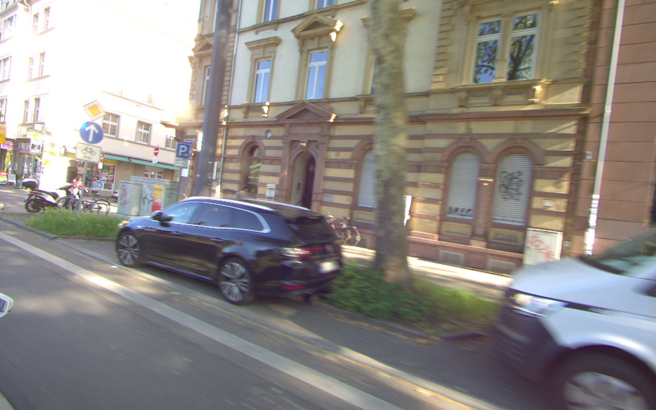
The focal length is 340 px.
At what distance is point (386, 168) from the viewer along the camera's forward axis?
17.0ft

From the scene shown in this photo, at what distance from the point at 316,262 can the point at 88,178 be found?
30.0m

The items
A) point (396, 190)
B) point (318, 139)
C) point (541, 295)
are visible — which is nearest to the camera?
point (541, 295)

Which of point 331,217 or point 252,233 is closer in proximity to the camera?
point 252,233

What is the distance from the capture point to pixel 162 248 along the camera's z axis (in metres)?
5.72

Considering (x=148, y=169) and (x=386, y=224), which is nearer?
(x=386, y=224)

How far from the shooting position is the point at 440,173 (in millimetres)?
11317

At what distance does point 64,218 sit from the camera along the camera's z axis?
29.3 feet

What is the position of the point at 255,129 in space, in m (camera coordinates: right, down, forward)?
(-3.56, -3.93, 16.21)

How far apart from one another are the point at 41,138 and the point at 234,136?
1846 cm

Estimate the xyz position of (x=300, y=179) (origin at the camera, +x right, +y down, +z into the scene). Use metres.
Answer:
(-1.33, -1.55, 15.79)

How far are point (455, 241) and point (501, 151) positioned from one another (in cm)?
303

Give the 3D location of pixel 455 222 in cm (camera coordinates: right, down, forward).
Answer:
(419, 25, 1116)

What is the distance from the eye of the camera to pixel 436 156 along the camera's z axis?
11.4m

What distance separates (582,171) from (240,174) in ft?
44.7

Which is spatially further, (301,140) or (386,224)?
(301,140)

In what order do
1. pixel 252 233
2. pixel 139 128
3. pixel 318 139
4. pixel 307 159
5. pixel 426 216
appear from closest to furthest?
1. pixel 252 233
2. pixel 426 216
3. pixel 318 139
4. pixel 307 159
5. pixel 139 128

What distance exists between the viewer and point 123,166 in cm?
2935

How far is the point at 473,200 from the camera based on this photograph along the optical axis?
36.3ft

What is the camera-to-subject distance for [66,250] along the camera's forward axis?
7.15 meters

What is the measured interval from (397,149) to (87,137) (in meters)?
8.51

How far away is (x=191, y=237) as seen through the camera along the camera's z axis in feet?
17.7

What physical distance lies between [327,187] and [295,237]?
9.37 m
